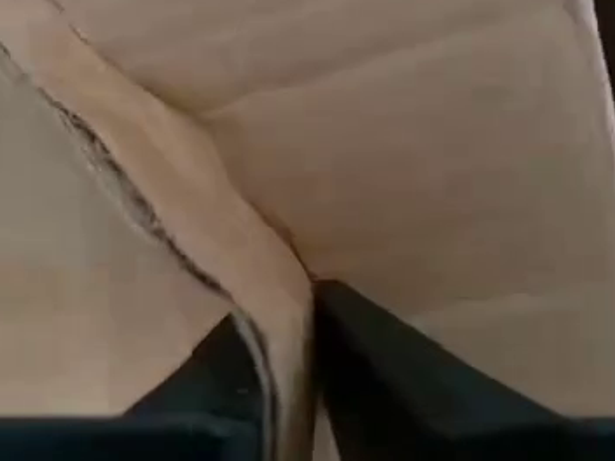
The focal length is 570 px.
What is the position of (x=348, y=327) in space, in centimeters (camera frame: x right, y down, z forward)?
(0.6, 1.4, 8.5)

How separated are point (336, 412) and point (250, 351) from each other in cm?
2.5

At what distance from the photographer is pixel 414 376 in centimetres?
7.0

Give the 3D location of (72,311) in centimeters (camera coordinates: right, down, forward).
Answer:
(-7.3, 2.5, 17.0)

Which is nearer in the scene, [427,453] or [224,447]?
[224,447]

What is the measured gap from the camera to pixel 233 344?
0.250ft

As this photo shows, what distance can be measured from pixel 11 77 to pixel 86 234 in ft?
0.176

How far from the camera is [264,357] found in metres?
0.075

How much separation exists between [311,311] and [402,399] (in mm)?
38

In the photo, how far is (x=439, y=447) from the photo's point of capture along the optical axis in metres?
0.056

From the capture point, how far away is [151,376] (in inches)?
7.08

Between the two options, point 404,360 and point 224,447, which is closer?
point 224,447

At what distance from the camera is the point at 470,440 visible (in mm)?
52

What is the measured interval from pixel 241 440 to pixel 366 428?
1.74 inches

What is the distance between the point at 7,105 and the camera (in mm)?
163

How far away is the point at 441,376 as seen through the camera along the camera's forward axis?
0.229ft

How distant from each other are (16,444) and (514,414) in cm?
4.8

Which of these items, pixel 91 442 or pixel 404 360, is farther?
pixel 404 360

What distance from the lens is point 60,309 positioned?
16.8 cm

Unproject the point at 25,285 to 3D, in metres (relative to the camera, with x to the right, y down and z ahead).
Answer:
(-0.085, 0.017, 0.163)
